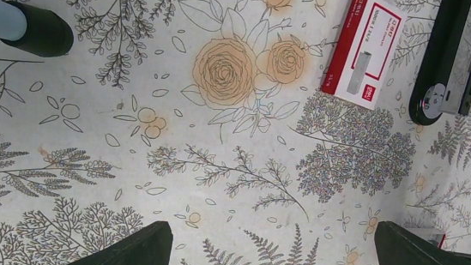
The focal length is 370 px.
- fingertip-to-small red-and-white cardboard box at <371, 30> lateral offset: 6 cm right
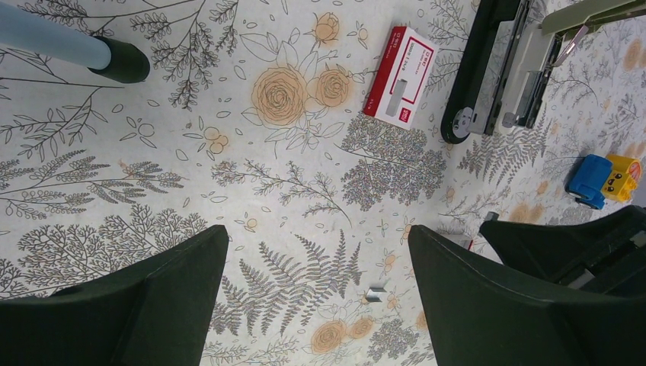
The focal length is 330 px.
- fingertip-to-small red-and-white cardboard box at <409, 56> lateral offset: 6 cm right
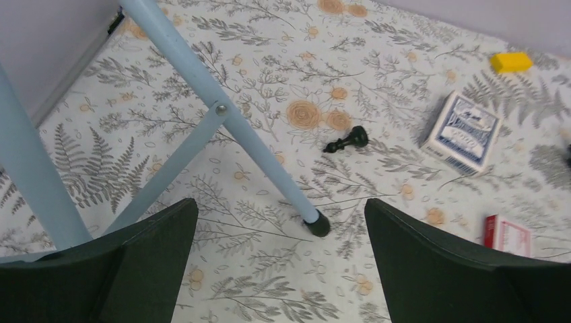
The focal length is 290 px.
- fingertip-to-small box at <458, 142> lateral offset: 19 cm right
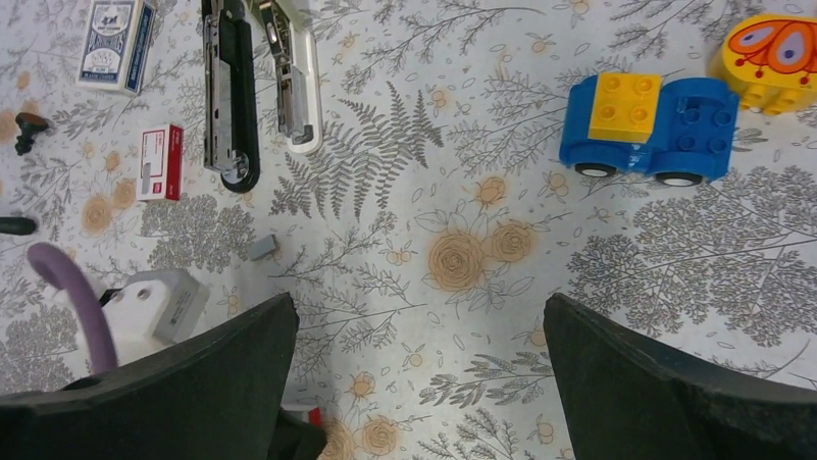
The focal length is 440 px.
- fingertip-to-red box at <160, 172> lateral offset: 23 cm left
